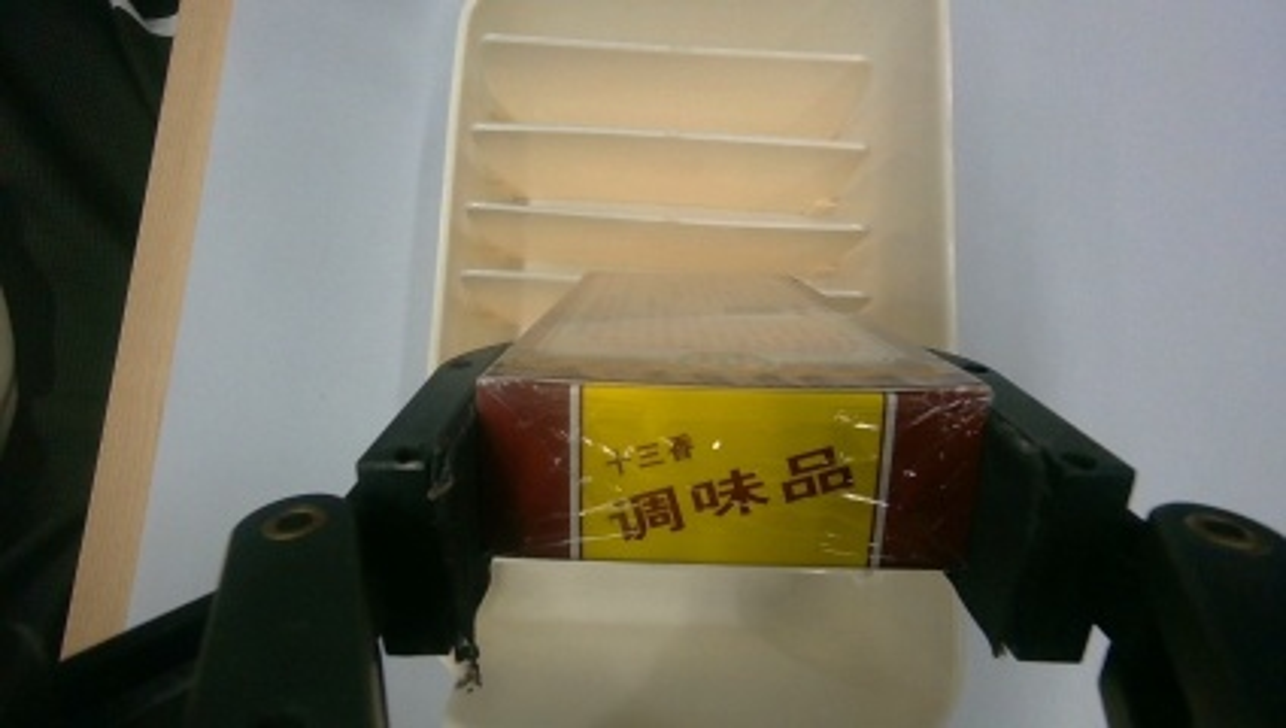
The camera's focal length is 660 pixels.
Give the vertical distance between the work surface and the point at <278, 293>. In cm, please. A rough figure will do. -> 0 cm.
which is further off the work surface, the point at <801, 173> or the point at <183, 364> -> The point at <801, 173>.
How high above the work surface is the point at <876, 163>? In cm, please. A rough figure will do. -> 6 cm.
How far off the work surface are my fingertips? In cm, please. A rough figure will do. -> 14 cm.
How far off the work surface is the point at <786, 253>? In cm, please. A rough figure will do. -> 6 cm.
